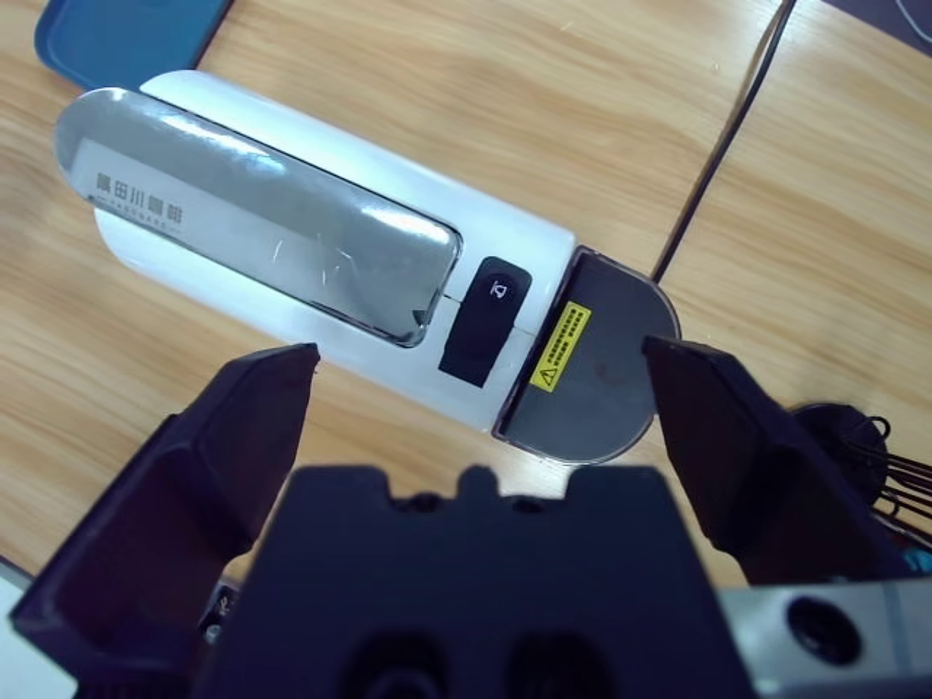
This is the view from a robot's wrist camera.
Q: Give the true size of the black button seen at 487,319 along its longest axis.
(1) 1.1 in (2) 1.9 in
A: 2
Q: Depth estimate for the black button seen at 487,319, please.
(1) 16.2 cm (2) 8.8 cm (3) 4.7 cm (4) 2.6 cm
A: 1
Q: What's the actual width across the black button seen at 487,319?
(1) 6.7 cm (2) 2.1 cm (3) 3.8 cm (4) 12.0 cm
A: 2
